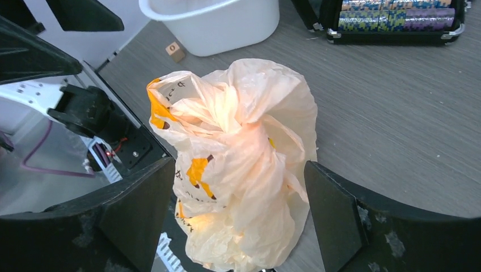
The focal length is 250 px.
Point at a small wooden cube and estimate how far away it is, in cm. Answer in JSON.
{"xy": [176, 53], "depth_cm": 57.1}
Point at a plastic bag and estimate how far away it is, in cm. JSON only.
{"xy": [234, 116], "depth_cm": 20.5}
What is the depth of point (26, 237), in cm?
5.0
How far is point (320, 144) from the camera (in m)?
0.419
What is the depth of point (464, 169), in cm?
34.6
